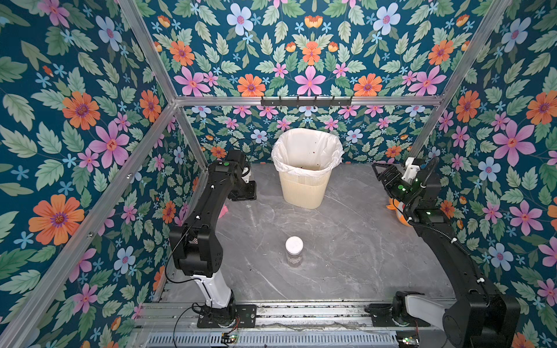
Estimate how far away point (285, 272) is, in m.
0.85
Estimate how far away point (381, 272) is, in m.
0.85
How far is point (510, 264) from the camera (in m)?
0.69
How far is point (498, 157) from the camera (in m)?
0.71
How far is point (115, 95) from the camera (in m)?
0.67
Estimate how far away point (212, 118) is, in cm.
102.9
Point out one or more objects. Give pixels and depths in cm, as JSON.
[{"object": "white plastic bin liner", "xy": [302, 151], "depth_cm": 98.7}]
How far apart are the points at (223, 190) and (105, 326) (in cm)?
55.6
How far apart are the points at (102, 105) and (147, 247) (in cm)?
51.4
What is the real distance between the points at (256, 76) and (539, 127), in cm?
93.5
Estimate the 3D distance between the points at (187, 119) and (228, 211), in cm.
49.0
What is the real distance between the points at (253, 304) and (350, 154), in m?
0.89
